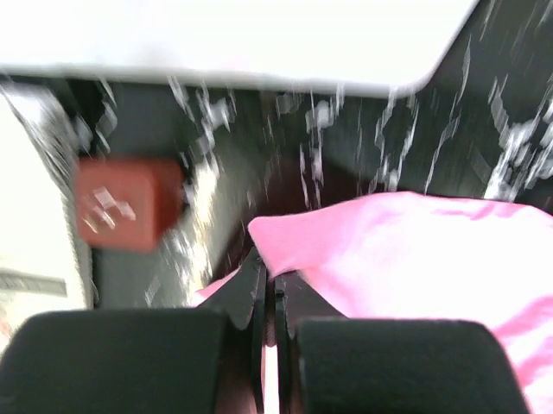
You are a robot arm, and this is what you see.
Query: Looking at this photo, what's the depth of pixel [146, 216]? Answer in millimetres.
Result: 224
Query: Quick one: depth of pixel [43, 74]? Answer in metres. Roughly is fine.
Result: 0.23
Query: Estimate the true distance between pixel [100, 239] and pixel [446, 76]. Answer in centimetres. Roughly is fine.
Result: 28
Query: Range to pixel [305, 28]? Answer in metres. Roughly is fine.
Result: 0.20
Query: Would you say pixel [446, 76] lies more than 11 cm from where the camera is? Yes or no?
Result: yes
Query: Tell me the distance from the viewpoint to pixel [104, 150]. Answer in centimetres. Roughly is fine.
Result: 27
